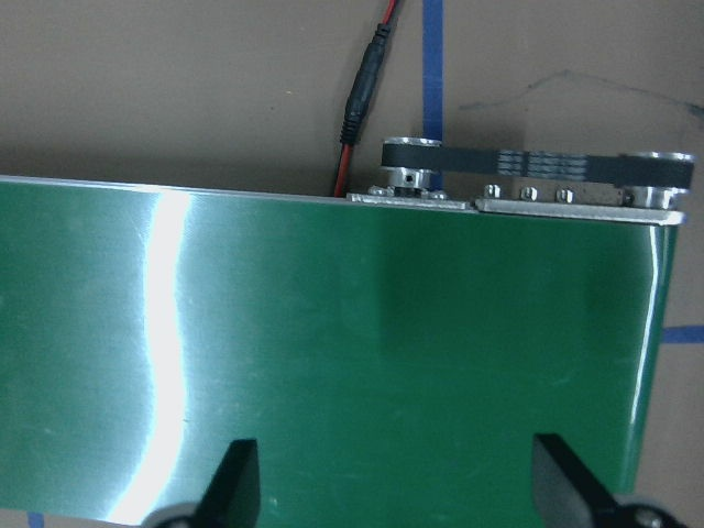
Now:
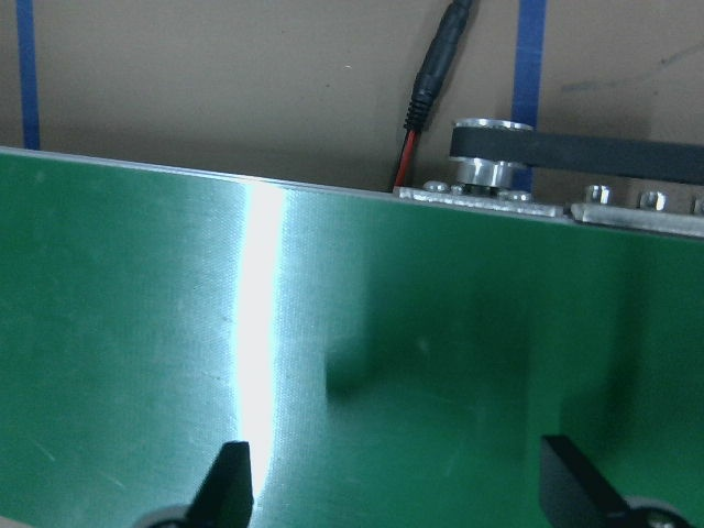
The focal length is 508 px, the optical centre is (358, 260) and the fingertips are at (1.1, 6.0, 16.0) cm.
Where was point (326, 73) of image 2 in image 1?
[270, 98]
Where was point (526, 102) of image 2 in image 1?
[433, 119]
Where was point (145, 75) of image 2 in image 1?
[101, 102]
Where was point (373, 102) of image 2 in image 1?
[312, 122]
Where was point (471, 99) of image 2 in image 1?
[391, 117]
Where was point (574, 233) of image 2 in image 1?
[479, 220]
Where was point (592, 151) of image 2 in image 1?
[485, 160]
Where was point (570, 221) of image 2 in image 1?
[475, 211]
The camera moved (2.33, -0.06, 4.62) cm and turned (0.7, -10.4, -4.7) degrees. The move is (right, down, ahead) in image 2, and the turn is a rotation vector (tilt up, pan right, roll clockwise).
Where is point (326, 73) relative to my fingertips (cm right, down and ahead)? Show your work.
Same point in image 1: (270, 98)
Lens distortion: small
Corrected for the turn = (270, 98) rotated by (-0.7, 10.4, 4.7) degrees = (376, 104)
Parallax in x = 376 - 326 = 50 px
Pixels from centre = 376 - 358 = 18 px
Depth = (focal length · move right - pixels from centre · move ahead) / parallax = (508 · 2.33 - 18 · 4.62) / 50 = (1183.64 - 83.16) / 50 = 1100.48 / 50 = 22.0 cm
Right of the camera = (x - centre x) · depth / focal length = (326 - 358) · 22.0 / 508 = -1.4 cm
Down from the camera = (y - centre y) · depth / focal length = (73 - 260) · 22.0 / 508 = -8.1 cm
From the fingertips = (right, down, depth) - fingertips = (-1.4, -8.1, 22.0) - (1.1, 6.0, 16.0) = (-2.5, -14.1, 6.0) cm
If I closed now, would that point be between the fingertips? no
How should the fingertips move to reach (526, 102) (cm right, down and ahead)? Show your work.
Same point in image 1: (433, 119)
Lens distortion: small
Corrected for the turn = (433, 119) rotated by (-0.7, 10.4, 4.7) degrees = (542, 130)
Parallax in y = 130 - 102 = 28 px
Pixels from centre = 130 - 260 = -130 px
Depth = (focal length · move down - pixels from centre · move ahead) / parallax = (508 · (-0.06) - (-130) · 4.62) / 28 = (-30.48 - (-600.6)) / 28 = 570.12 / 28 = 20.4 cm
Right of the camera = (x - centre x) · depth / focal length = (526 - 358) · 20.4 / 508 = 6.7 cm
Down from the camera = (y - centre y) · depth / focal length = (102 - 260) · 20.4 / 508 = -6.3 cm
From the fingertips = (right, down, depth) - fingertips = (6.7, -6.3, 20.4) - (1.1, 6.0, 16.0) = (5.6, -12.3, 4.4) cm
If I closed now, would that point be between the fingertips? no
